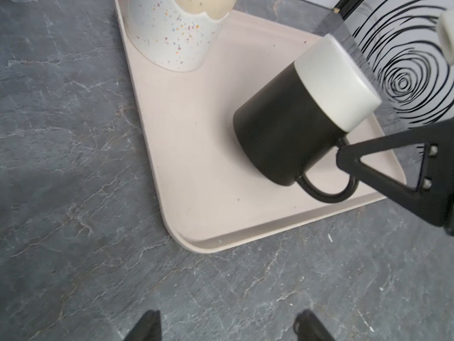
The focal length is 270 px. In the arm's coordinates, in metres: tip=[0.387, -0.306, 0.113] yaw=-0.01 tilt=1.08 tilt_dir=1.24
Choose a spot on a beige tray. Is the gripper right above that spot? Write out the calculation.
Beige tray: at (193, 156)
Where the gripper would land: (143, 330)
Gap right in the image ≈ 0.024 m
Gap up in the image ≈ 0.127 m
Image right, in the arm's axes = (cos(yaw), sin(yaw)) = (cos(-0.01), sin(-0.01)) = (1.000, -0.010)
Image up, in the arm's axes = (-sin(yaw), cos(yaw)) = (0.010, 1.000)
Move = gap right · image right + gap up · image up = 0.024 · (1.000, -0.010) + 0.127 · (0.010, 1.000) = (0.025, 0.127) m
Target = tip + move = (0.387, -0.306) + (0.025, 0.127) = (0.412, -0.179) m
Distance to move = √(0.025² + 0.127²) = 0.129 m
Lined up (within 0.02 m)? 0.129 ≥ 0.02, so no
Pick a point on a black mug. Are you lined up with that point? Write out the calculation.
Black mug: at (280, 131)
Where the gripper would land: (143, 330)
Gap right in the image ≈ 0.077 m
Gap up in the image ≈ 0.134 m
Image right, in the arm's axes = (cos(yaw), sin(yaw)) = (cos(-0.01), sin(-0.01)) = (1.000, -0.010)
Image up, in the arm's axes = (-sin(yaw), cos(yaw)) = (0.010, 1.000)
Move = gap right · image right + gap up · image up = 0.077 · (1.000, -0.010) + 0.134 · (0.010, 1.000) = (0.078, 0.133) m
Target = tip + move = (0.387, -0.306) + (0.078, 0.133) = (0.465, -0.173) m
Distance to move = √(0.078² + 0.133²) = 0.154 m
Lined up (within 0.02 m)? 0.154 ≥ 0.02, so no
